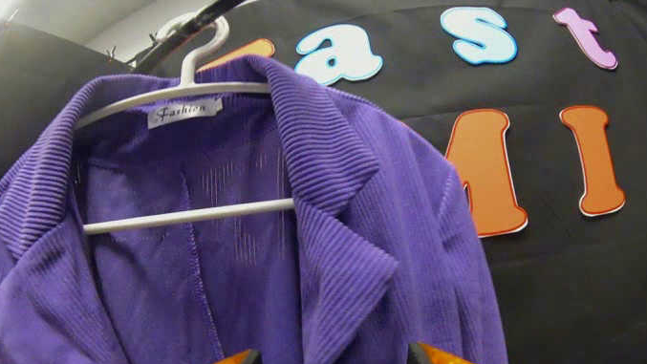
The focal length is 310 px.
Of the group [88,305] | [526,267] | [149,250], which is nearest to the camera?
[88,305]

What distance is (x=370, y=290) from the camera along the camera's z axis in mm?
150

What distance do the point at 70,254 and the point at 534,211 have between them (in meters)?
0.758

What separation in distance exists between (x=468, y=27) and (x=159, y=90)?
2.662 feet

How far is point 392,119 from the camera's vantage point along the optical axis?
0.765 feet

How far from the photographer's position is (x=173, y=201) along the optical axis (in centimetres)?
21.4

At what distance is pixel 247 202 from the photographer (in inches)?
8.39

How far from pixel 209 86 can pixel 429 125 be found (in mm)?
554

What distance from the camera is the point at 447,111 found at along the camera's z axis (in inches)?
25.54

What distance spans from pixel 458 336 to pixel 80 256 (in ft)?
0.885

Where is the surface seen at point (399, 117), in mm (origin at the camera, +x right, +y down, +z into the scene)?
(172, -169, 674)

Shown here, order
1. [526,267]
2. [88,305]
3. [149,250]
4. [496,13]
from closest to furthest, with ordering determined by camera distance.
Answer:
1. [88,305]
2. [149,250]
3. [526,267]
4. [496,13]

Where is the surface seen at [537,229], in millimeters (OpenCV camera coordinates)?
(477, 104, 557)

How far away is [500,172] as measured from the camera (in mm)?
597

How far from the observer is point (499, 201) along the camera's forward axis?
0.588m

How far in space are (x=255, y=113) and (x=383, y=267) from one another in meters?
0.151

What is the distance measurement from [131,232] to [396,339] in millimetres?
204

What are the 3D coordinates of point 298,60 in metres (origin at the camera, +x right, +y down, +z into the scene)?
(-0.068, -0.381, 0.786)

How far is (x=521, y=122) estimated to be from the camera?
1.975ft

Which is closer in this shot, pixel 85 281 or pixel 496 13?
pixel 85 281

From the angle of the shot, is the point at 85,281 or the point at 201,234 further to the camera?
the point at 201,234

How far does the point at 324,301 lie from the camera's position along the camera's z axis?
0.152 m

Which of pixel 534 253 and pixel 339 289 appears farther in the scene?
pixel 534 253
